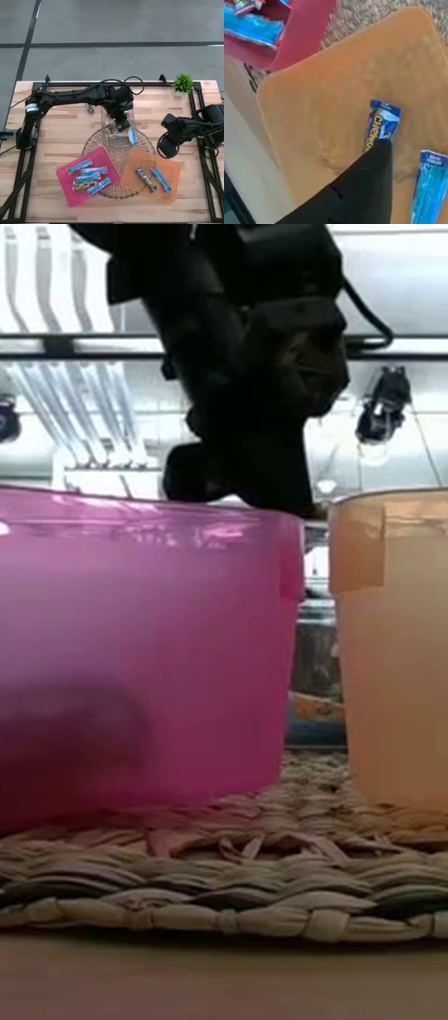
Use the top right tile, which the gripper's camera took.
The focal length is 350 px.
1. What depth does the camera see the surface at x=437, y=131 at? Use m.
0.339 meters.
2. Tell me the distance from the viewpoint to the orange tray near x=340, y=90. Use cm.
39.1 centimeters.
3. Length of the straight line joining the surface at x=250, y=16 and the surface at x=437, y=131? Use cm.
24.7 centimeters.
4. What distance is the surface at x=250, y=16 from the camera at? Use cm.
41.7 centimeters.
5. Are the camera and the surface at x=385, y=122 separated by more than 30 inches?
No.
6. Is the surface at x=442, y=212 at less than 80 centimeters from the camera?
Yes.
